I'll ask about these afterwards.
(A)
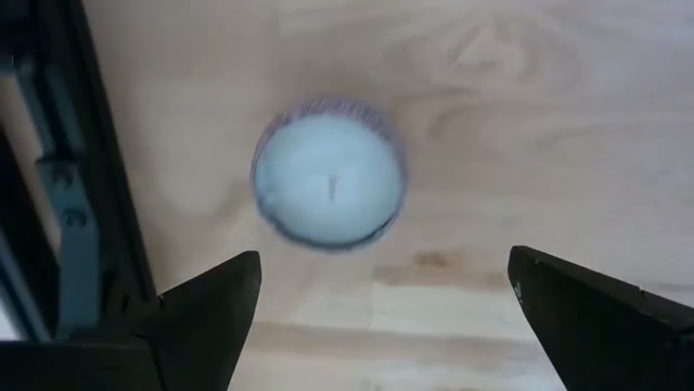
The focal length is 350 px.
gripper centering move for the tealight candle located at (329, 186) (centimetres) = left 1.8 and up 1.4
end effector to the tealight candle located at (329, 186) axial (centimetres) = 3.1
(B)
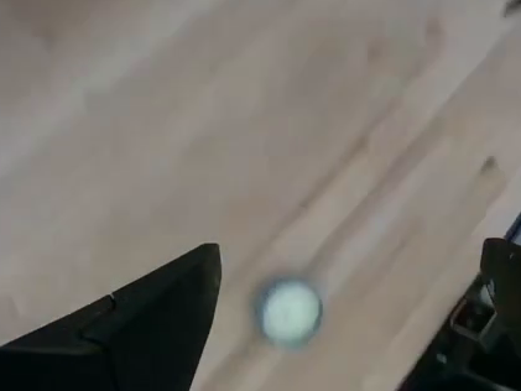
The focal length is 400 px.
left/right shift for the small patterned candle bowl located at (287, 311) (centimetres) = left 3.2
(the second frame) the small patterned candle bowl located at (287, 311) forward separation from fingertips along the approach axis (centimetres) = 19.8
